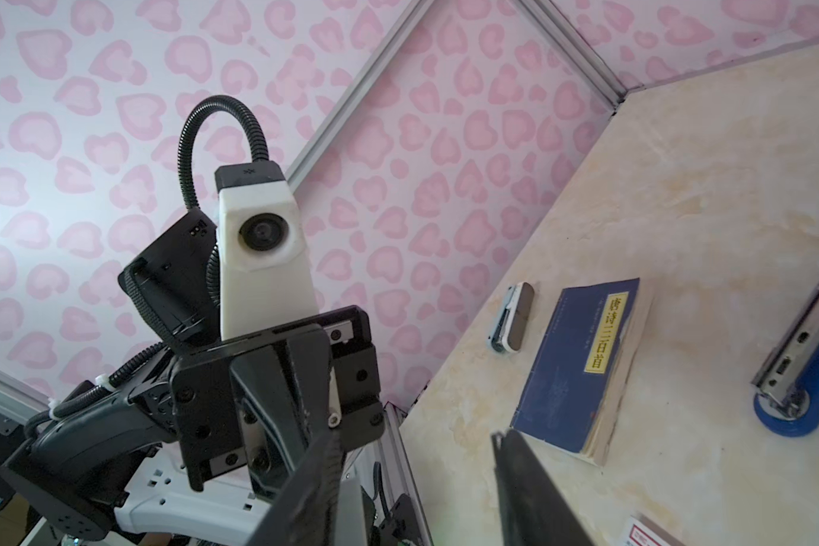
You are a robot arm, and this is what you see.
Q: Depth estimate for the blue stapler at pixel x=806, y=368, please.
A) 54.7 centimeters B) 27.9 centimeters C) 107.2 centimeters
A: B
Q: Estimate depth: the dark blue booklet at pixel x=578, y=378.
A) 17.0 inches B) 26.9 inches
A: A
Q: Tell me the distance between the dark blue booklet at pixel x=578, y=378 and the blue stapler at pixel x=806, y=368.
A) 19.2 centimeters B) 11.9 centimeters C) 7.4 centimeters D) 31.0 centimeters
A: A
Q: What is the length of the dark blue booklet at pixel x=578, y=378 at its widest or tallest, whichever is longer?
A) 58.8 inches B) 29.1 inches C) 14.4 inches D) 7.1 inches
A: D
